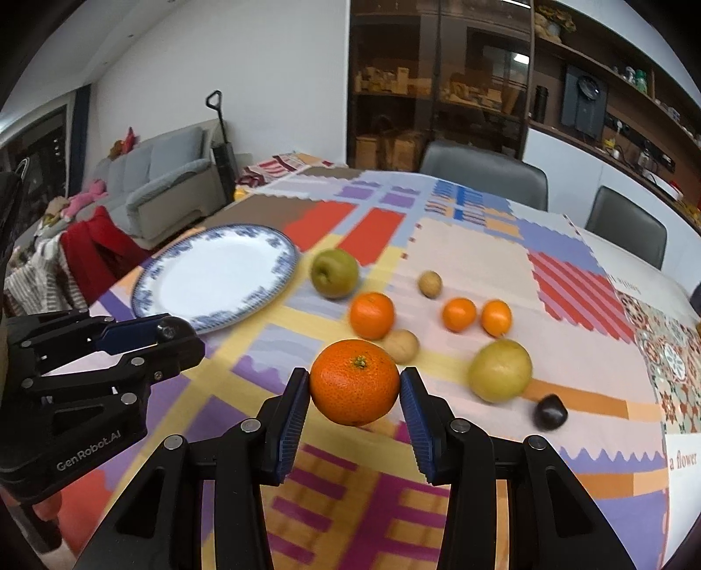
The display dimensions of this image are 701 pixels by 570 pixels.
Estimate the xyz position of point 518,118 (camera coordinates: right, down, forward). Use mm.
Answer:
(715, -805, 813)

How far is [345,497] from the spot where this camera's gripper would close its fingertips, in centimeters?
8.5

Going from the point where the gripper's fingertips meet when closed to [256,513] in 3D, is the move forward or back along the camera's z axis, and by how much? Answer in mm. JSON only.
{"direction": "back", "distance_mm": 87}

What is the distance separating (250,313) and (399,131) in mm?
1350

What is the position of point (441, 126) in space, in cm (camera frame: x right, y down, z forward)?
(44.0, -88.9, 111.0)

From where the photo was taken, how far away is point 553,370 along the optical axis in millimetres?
204

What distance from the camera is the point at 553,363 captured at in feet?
0.690

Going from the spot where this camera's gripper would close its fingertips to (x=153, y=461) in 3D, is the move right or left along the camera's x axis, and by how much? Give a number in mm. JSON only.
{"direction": "left", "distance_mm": 57}

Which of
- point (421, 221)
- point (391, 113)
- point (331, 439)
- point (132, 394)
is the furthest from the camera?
point (391, 113)

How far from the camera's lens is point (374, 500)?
0.443 feet

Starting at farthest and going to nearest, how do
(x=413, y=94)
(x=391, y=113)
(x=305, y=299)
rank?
(x=391, y=113), (x=413, y=94), (x=305, y=299)

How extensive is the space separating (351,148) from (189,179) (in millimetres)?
1211

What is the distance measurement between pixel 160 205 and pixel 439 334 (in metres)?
1.916

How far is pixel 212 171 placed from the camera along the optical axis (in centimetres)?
170.5

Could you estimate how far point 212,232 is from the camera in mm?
358

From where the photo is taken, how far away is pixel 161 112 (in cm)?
162.5

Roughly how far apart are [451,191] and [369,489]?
60.3 centimetres

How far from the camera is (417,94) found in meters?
0.968

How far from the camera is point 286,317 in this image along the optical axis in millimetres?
251

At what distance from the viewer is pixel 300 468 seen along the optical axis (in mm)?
150

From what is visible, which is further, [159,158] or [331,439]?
[159,158]

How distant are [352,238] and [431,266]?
0.116 m

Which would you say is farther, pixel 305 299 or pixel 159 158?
pixel 159 158

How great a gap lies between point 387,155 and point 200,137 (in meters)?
1.537

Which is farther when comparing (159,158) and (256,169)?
(159,158)

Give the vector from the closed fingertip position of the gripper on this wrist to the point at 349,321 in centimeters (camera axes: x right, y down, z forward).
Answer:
(-0.5, -2.0, 10.2)

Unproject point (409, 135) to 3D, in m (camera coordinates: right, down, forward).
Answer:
(0.281, -0.863, 1.186)
